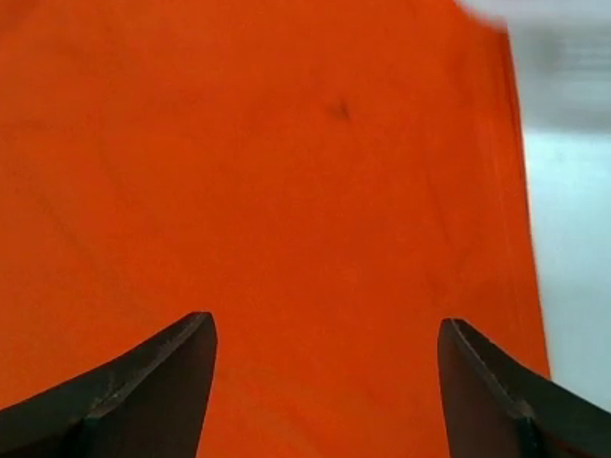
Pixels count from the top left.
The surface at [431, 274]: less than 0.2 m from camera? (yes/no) No.
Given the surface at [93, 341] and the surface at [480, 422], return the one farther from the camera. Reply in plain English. The surface at [93, 341], it's more distant.
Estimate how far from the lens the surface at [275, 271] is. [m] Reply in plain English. Looks like 0.384 m.
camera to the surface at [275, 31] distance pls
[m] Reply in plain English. 0.400 m from the camera.
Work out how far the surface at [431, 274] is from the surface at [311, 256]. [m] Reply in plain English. 0.077 m or so.
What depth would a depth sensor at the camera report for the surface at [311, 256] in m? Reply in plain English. Approximately 0.375 m.
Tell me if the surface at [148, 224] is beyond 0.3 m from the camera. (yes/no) Yes.
